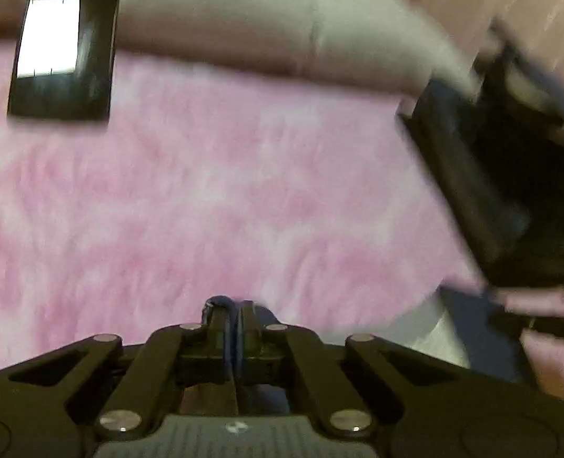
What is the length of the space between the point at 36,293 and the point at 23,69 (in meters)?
0.17

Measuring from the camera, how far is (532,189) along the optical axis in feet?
1.13

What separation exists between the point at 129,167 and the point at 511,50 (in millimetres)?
392

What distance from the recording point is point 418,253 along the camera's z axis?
339 mm

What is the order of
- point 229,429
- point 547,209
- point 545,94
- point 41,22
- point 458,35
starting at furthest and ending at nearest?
point 458,35 > point 547,209 > point 545,94 > point 41,22 > point 229,429

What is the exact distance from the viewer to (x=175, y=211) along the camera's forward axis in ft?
0.75

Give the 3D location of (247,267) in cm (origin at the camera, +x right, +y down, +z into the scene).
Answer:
(-2.1, 2.3, 22.9)

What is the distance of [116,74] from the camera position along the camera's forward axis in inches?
11.33

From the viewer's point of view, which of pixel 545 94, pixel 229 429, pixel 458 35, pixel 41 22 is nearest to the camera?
pixel 229 429

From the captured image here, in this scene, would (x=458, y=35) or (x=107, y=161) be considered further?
(x=458, y=35)

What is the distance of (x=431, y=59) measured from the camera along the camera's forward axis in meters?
0.53

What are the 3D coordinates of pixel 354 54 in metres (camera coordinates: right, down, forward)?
(0.101, -0.229, 0.475)

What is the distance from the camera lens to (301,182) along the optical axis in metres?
0.32

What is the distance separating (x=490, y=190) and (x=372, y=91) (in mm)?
263

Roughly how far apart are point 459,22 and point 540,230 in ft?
3.49

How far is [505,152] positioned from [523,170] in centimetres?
2.8

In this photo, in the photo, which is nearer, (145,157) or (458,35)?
(145,157)

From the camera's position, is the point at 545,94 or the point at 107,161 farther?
the point at 545,94

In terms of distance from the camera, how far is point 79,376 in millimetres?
68

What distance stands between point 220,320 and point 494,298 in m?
0.34

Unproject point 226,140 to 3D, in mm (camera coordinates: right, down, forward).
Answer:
(-43, -70, 300)

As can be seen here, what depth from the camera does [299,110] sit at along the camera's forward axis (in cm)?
39.9

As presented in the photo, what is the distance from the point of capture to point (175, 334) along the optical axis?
3.77 inches
